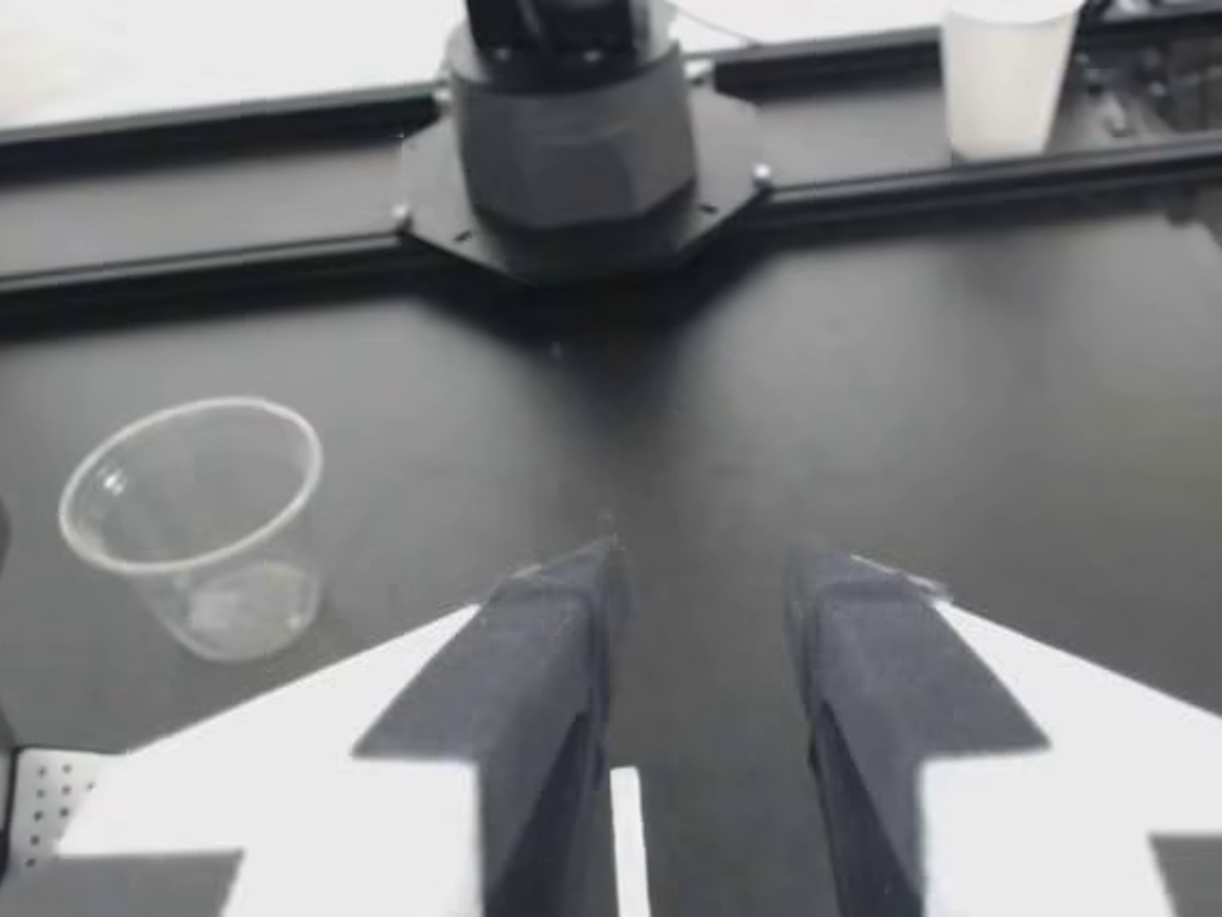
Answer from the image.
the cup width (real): 3.3 inches
